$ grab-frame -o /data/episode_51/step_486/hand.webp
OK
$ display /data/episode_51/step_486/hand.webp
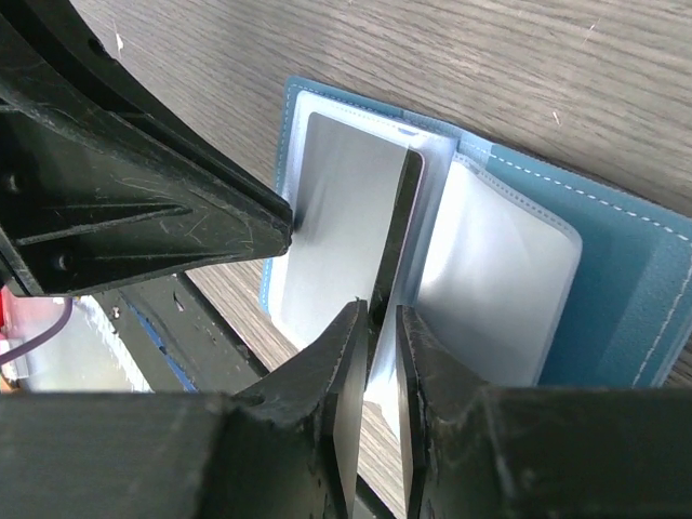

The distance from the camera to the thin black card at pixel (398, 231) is 14.2 centimeters.
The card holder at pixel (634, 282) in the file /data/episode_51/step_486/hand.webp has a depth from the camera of 10.3 centimeters.
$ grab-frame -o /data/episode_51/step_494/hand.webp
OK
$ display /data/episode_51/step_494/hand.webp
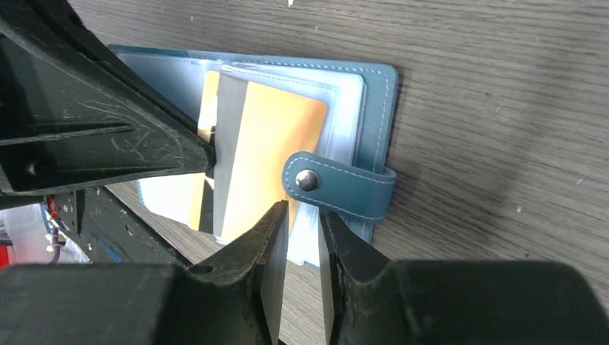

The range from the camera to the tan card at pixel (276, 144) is 14.5 centimeters.
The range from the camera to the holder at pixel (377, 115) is 12.8 centimeters.
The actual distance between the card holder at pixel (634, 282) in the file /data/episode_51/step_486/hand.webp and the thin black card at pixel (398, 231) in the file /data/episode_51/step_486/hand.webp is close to 6.5 centimeters.
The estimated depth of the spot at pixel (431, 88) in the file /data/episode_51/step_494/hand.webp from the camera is 12.3 centimeters.
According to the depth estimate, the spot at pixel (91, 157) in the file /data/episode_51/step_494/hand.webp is 14.2 centimeters from the camera.
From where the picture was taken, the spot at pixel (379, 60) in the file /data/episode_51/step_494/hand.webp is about 13.4 centimeters away.
